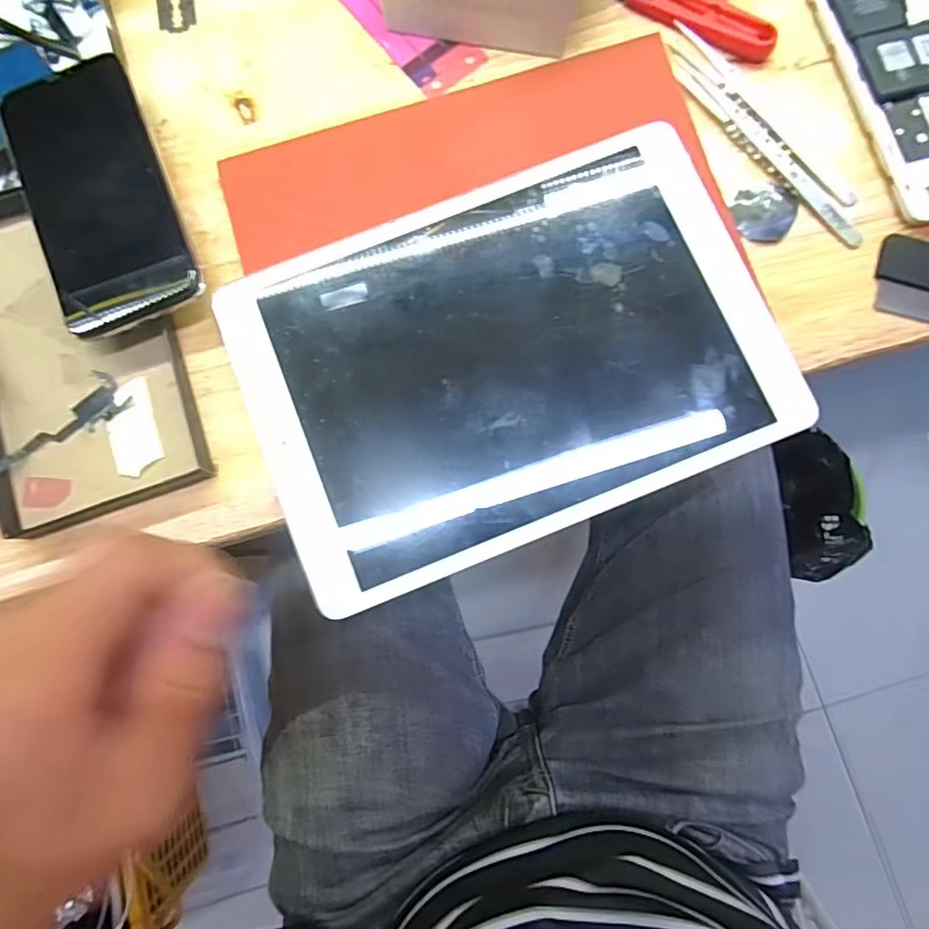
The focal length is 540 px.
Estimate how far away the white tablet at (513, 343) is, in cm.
25.7
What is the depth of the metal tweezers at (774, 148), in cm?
27.9
